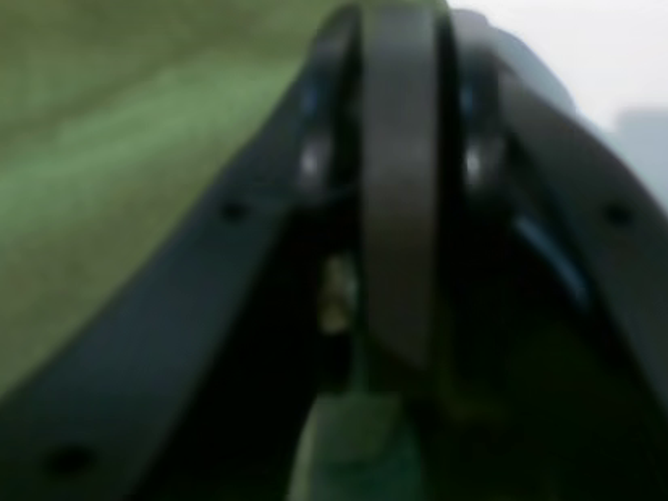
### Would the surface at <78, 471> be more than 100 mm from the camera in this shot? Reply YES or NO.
NO

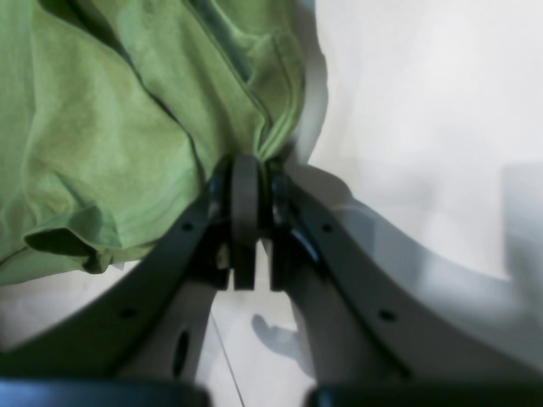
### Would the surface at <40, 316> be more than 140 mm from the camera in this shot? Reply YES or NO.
YES

